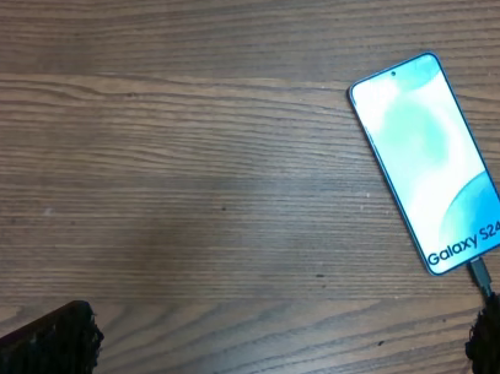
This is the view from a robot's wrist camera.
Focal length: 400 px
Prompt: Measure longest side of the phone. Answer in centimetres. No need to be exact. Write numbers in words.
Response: sixteen centimetres

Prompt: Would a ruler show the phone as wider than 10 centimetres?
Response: no

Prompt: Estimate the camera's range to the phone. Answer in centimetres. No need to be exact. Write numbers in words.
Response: thirty centimetres

